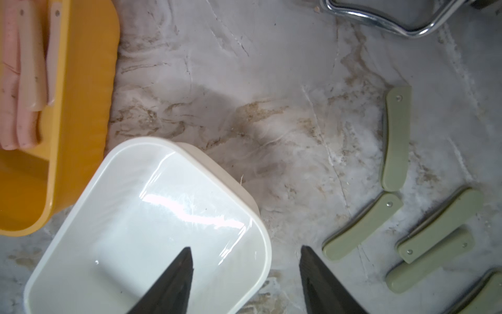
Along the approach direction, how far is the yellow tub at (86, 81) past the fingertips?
around 10.0 cm

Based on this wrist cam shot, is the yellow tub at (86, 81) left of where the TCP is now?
yes

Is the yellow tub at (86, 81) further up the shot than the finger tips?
yes

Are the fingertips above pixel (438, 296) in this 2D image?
yes

